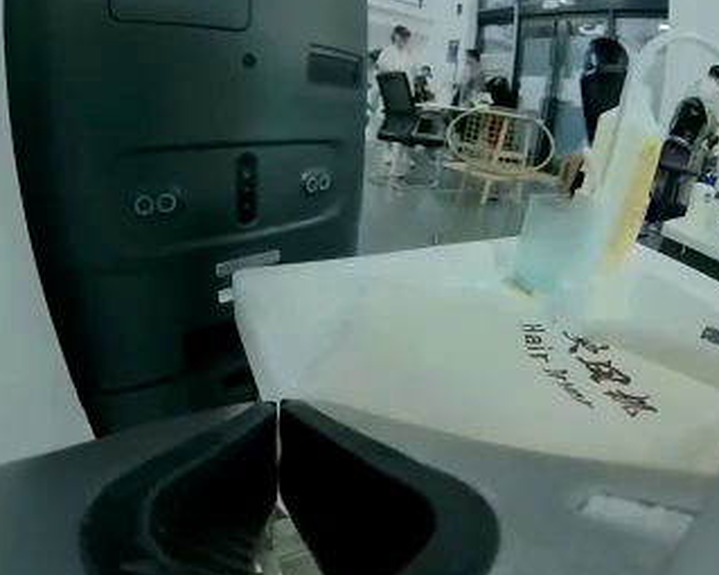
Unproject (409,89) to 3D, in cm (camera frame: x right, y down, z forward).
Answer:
(45.5, -156.0, 247.8)

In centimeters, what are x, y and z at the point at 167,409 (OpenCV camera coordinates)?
(-26.7, 18.7, 43.8)

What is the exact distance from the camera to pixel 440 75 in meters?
5.493

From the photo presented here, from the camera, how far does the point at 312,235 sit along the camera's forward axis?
1.652 ft

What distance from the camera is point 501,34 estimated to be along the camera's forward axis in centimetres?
461.4

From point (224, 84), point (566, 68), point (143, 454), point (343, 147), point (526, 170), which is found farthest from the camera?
point (566, 68)

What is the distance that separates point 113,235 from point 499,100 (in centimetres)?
583.3

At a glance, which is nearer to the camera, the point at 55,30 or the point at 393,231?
the point at 55,30

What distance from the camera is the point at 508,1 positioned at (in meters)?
4.287

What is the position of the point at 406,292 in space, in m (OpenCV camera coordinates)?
(0.045, 0.005, 0.334)

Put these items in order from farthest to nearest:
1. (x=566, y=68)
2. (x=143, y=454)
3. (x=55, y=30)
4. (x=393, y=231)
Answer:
(x=566, y=68) → (x=393, y=231) → (x=55, y=30) → (x=143, y=454)

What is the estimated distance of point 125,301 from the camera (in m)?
0.334

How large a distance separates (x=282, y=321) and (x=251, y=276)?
6.1 centimetres

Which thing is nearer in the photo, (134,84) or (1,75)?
(1,75)

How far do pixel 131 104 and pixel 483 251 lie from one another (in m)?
0.443

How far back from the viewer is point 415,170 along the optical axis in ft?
11.400

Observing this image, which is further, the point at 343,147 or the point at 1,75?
the point at 343,147

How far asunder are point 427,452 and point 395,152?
359.3 centimetres

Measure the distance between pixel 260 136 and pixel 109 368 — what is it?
0.351 meters

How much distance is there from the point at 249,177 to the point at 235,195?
1.11 inches

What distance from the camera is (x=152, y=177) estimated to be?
0.298 meters

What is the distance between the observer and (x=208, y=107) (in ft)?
1.002

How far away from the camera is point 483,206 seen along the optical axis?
279.5 cm
